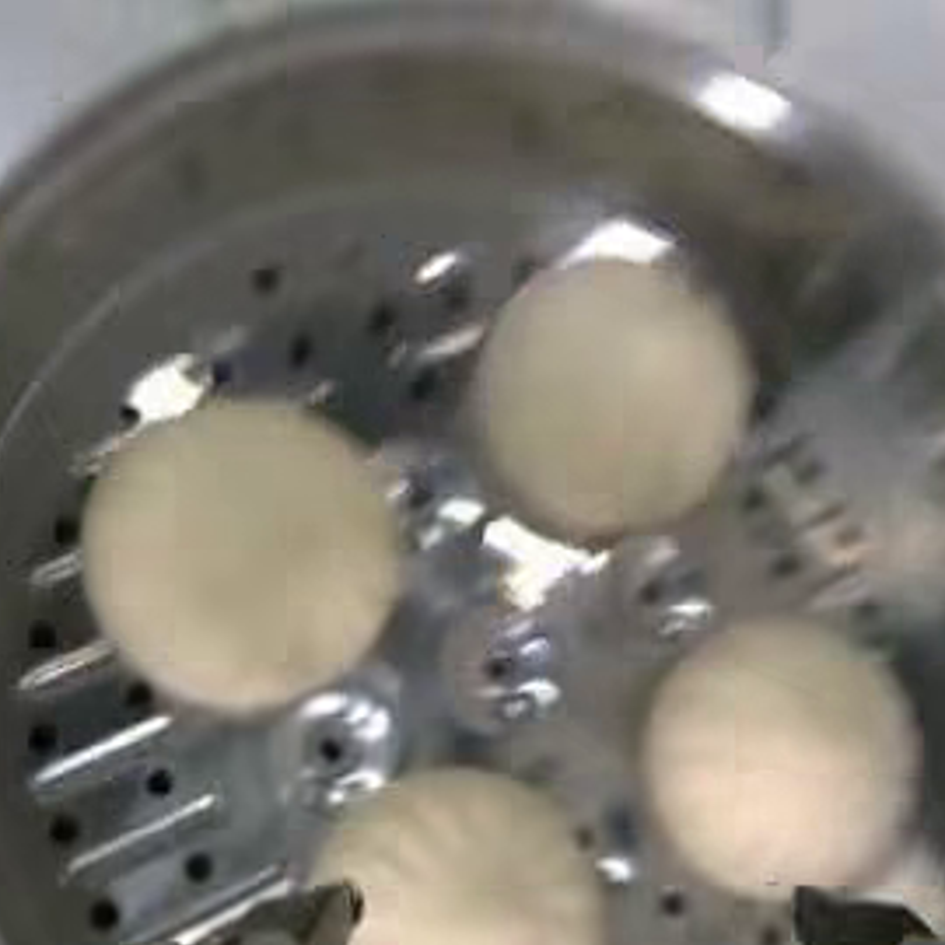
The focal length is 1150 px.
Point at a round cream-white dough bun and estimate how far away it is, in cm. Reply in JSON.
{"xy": [243, 547], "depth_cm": 26.3}
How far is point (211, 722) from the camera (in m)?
0.29
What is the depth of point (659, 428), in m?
0.30
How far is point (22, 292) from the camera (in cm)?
25.2
